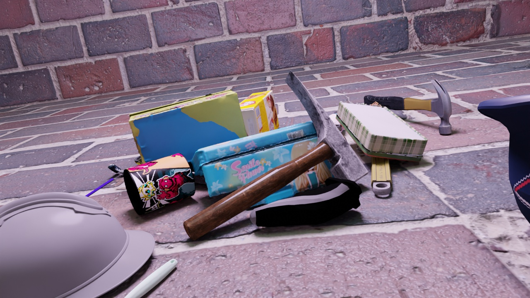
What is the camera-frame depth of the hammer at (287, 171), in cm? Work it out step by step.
Opposite edges: (185, 230), (331, 120)
True size across the line of sight ≈ 28.9 cm
Size in the image = √((331 − 185)² + (230 − 120)²) = 183 px
Focal length ≈ 380 px
Depth = focal length × true size ÷ size in the image = 380 × 28.9 ÷ 183 = 60.0 cm
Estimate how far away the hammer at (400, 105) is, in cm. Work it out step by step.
Opposite edges: (364, 96), (451, 132)
True size across the line of sight ≈ 24.1 cm
Size in the image = √((451 − 364)² + (132 − 96)²) = 94 px
Depth = focal length × true size ÷ size in the image = 380 × 24.1 ÷ 94 = 97.4 cm
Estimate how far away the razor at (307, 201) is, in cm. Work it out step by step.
Opposite edges: (257, 226), (358, 185)
True size across the line of sight ≈ 15.4 cm
Size in the image = √((358 − 257)² + (226 − 185)²) = 109 px
Depth = focal length × true size ÷ size in the image = 380 × 15.4 ÷ 109 = 53.7 cm
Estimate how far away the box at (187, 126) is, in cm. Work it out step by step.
Opposite edges: (135, 143), (242, 116)
True size across the line of sight ≈ 22.6 cm
Size in the image = √((242 − 135)² + (143 − 116)²) = 110 px
Depth = focal length × true size ÷ size in the image = 380 × 22.6 ÷ 110 = 78.1 cm
